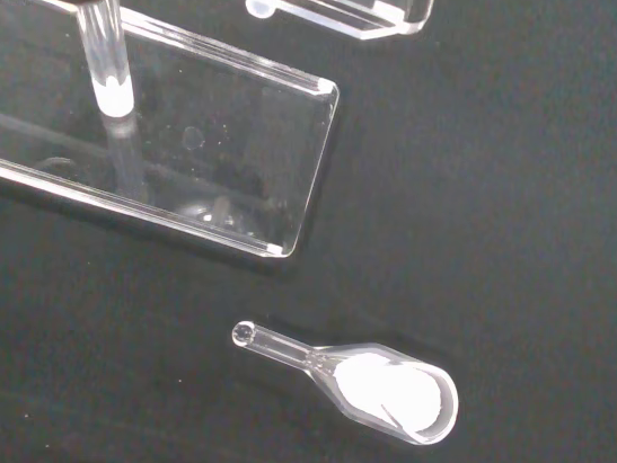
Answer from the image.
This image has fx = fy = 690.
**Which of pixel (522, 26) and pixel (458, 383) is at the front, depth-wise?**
Pixel (458, 383).

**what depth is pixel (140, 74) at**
339 mm.

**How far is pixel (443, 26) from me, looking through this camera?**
380 mm.

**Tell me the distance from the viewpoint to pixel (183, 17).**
352 mm.

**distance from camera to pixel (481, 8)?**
387 mm.

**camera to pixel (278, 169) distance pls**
339 mm.

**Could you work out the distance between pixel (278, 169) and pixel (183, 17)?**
92 mm.

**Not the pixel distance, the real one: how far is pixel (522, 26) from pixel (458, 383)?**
204 mm.

